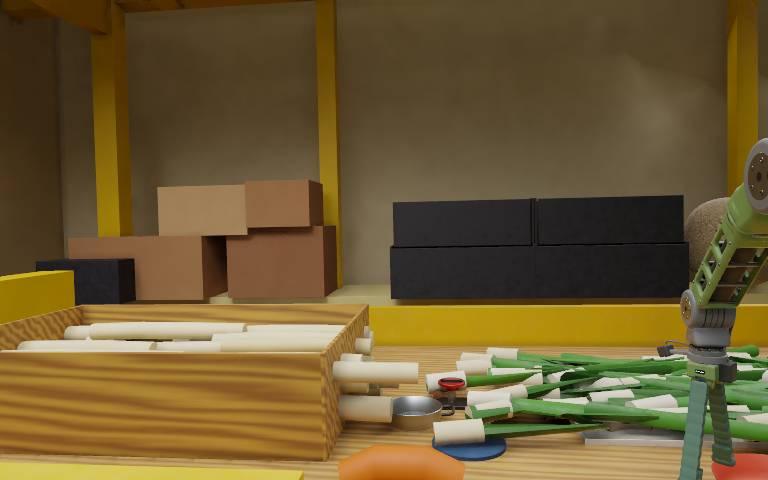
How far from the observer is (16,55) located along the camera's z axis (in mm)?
4477

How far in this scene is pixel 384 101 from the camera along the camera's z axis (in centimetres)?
464.3

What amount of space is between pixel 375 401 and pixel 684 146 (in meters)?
3.926

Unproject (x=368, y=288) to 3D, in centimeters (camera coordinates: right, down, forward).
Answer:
(-12.2, 38.0, 430.8)

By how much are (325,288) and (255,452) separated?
2458 millimetres

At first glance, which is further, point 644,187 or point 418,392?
point 644,187

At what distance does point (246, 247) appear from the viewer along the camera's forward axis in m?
3.886

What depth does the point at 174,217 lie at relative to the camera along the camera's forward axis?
3.882m

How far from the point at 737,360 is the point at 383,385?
1.325 meters

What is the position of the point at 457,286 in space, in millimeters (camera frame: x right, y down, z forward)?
(486, 307, 3628)

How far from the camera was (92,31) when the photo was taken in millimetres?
4137

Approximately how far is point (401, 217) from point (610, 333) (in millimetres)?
1559

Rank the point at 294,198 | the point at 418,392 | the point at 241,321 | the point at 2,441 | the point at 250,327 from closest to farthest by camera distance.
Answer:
the point at 2,441 → the point at 418,392 → the point at 250,327 → the point at 241,321 → the point at 294,198

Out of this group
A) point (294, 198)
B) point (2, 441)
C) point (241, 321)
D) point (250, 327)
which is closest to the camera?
point (2, 441)

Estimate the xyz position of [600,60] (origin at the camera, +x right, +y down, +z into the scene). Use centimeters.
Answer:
(175.3, -145.3, 444.6)

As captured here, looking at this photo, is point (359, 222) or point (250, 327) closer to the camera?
point (250, 327)

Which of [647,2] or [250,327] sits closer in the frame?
[250,327]

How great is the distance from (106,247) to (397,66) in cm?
267.7

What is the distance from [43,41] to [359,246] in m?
3.285

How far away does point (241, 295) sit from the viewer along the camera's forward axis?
3.902 meters

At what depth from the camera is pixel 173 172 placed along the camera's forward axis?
4863mm

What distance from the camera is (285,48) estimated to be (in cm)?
471.7

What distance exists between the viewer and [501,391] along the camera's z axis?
1.696m
